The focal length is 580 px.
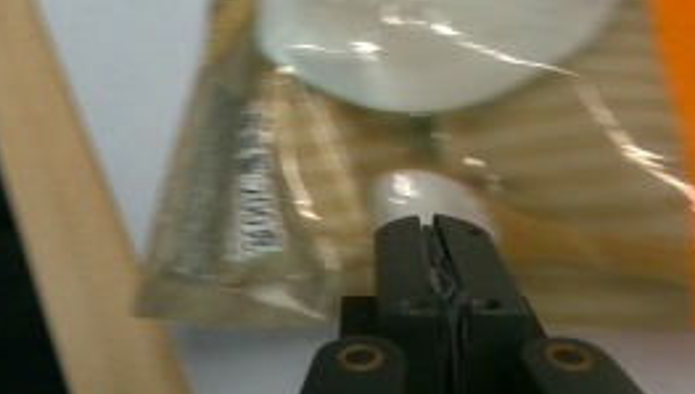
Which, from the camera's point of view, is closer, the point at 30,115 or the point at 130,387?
the point at 130,387

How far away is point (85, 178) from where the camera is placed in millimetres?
172

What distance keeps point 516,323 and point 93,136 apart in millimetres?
146

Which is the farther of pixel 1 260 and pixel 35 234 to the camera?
pixel 1 260

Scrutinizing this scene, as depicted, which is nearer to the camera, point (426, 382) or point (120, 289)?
point (426, 382)

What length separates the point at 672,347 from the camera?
0.121 m

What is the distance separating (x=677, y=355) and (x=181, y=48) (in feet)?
0.529

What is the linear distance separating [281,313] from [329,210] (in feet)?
0.083

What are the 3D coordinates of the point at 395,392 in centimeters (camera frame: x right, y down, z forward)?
(0.5, 2.2, 6.3)

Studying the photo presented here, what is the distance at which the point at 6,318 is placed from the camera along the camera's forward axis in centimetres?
20.2

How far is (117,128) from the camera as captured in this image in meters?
0.177

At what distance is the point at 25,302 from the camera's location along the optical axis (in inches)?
8.06

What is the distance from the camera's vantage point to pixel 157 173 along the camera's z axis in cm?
16.8

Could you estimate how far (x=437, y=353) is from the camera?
7.6 centimetres

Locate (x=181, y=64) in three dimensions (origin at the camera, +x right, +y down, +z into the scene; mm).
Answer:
(-51, -40, 182)

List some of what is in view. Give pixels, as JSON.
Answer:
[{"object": "film", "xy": [434, 194]}]

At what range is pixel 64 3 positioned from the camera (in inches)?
7.80

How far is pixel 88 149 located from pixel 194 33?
4.8 centimetres
